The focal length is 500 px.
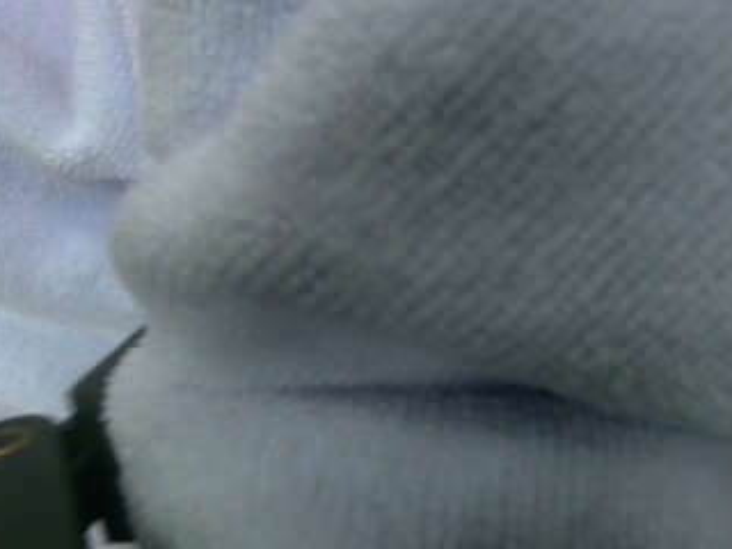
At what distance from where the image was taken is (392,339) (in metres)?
0.060

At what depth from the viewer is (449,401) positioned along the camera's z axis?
6.3 centimetres

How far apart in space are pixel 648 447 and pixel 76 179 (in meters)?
0.135

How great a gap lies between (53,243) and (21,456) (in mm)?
72

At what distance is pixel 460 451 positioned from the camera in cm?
6.0

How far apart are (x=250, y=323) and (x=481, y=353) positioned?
0.029 metres

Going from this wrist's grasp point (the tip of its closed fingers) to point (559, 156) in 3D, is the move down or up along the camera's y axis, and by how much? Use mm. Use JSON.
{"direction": "up", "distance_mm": 19}

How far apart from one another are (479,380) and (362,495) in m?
0.020

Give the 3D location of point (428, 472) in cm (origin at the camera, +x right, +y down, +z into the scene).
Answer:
(0.8, 2.4, 6.0)

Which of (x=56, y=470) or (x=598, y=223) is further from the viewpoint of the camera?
(x=56, y=470)

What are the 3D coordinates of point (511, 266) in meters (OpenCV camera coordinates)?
(0.016, -0.001, 0.055)

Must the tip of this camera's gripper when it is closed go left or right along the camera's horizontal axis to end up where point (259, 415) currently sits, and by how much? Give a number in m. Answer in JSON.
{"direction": "left", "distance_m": 0.032}

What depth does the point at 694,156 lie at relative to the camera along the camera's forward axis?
0.164ft

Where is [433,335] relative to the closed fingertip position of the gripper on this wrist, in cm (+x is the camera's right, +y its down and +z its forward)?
(-1.0, 0.1, -5.3)

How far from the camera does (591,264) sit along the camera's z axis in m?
0.053

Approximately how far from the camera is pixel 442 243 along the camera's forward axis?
5.6 centimetres

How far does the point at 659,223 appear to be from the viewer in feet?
0.169

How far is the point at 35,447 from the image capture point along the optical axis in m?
0.079

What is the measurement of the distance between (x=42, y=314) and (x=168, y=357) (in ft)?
0.294

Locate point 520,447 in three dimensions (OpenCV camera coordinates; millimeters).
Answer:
(19, 21, 60)

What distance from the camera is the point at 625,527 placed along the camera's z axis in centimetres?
5.7

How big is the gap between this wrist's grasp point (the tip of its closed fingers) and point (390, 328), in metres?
0.054

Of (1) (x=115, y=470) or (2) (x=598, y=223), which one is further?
(1) (x=115, y=470)
